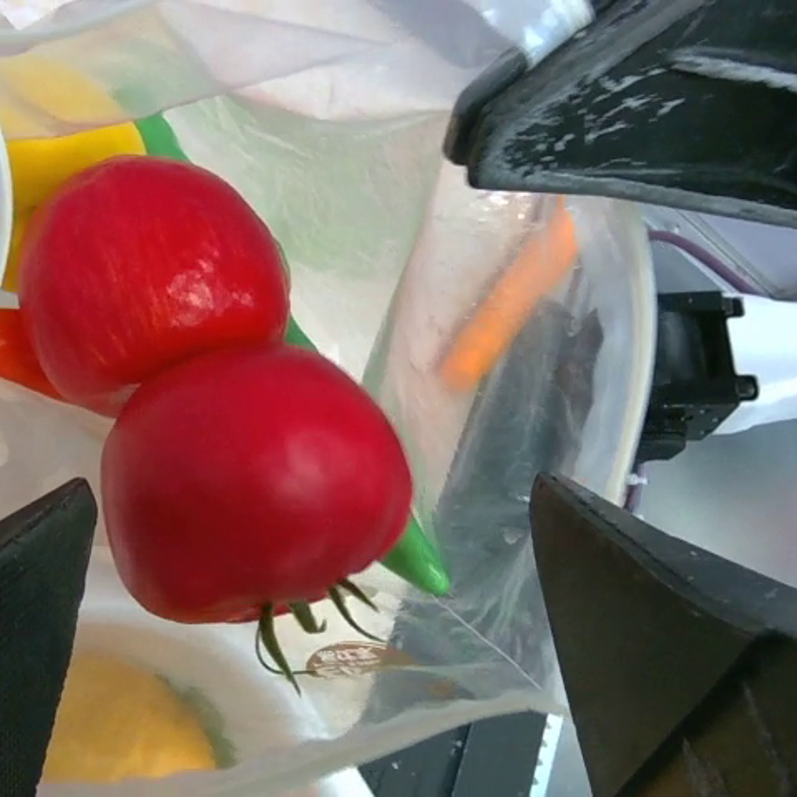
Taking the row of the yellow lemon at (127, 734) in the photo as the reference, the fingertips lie above it.
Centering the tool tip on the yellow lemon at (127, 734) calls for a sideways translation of 0.066m to the left.
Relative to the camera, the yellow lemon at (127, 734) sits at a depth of 0.247m.
